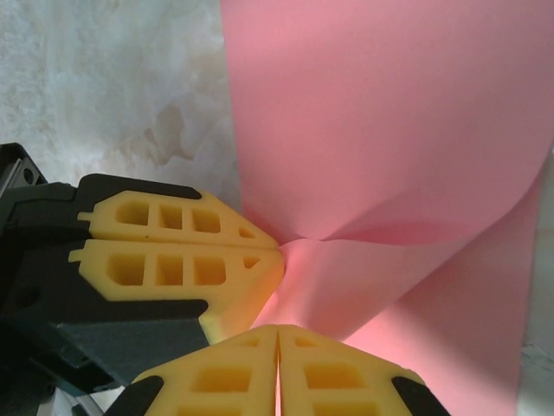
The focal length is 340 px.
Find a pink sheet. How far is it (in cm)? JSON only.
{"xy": [393, 120], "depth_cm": 9.0}
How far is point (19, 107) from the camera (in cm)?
35.8
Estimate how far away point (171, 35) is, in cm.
14.8
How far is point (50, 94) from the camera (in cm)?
27.8
